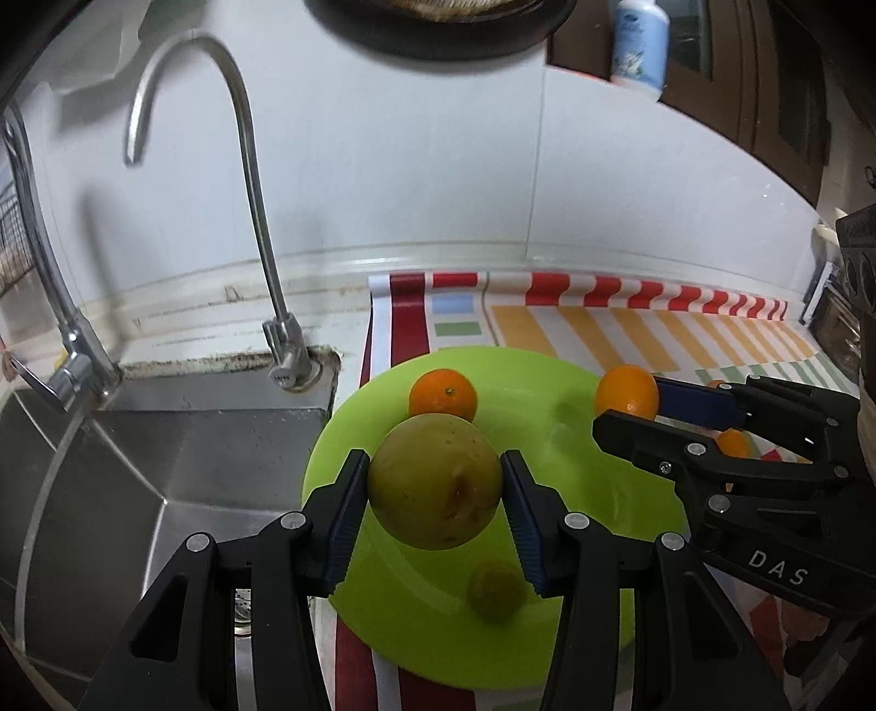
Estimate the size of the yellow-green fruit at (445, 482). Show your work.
Physical span ≈ 4.4 cm
Opposite edges: (368, 482), (502, 482)
Span in the image = 502 - 368 = 134 px
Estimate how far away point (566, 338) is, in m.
0.298
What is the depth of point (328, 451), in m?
0.181
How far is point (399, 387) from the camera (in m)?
0.223
